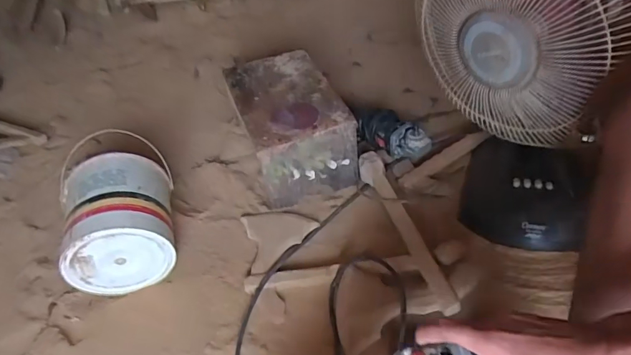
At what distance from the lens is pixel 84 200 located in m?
0.750

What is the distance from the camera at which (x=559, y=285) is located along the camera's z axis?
2.438ft

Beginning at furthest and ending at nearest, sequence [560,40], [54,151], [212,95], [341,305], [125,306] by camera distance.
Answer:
[212,95] → [54,151] → [125,306] → [341,305] → [560,40]

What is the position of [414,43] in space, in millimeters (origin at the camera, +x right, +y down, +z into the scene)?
(265, -361, 1245)

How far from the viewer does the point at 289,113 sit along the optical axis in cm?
88.4

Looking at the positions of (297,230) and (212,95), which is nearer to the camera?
(297,230)

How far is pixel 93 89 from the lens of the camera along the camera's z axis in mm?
1241

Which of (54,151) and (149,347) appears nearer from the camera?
(149,347)

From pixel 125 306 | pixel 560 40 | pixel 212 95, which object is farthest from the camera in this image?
pixel 212 95

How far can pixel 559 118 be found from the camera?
594 millimetres

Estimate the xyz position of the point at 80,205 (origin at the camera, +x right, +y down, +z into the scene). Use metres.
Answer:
(-0.376, 0.045, 0.743)

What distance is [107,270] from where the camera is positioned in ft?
2.530

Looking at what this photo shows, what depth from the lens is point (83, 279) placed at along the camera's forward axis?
77.2 cm

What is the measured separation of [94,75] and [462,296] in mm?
1103

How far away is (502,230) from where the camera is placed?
0.818m

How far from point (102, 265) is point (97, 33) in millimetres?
962

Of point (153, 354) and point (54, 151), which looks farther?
point (54, 151)

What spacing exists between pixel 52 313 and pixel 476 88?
0.774 meters

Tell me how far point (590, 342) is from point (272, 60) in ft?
2.672

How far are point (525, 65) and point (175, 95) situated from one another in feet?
2.976

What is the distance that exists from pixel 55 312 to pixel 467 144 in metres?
0.839

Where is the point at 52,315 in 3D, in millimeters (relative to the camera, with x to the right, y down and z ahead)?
(-445, 233, 784)

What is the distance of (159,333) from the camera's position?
2.495ft
